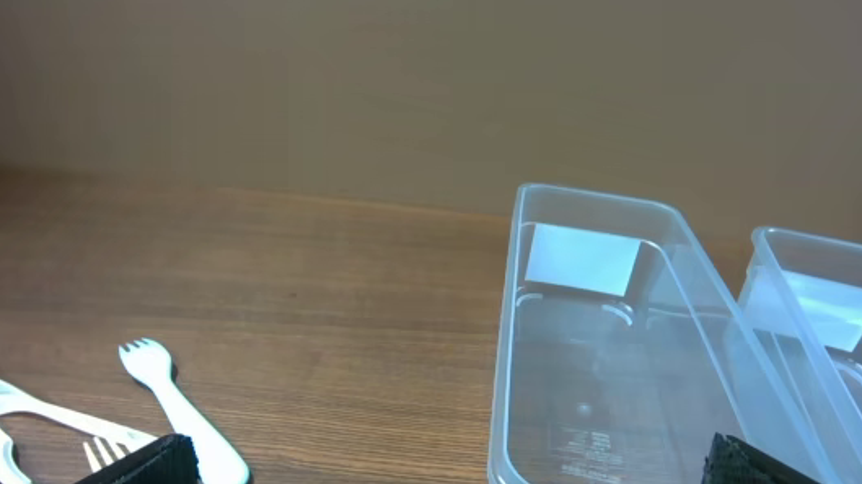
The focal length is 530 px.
Gripper shoves the white handle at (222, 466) sideways, camera view: which way does it go, left or right?

left

Someone sharing the camera's viewpoint is told to glance toward the white handle. With 12 o'clock straight ahead, should they glance nearer 9 o'clock or 3 o'clock?

9 o'clock

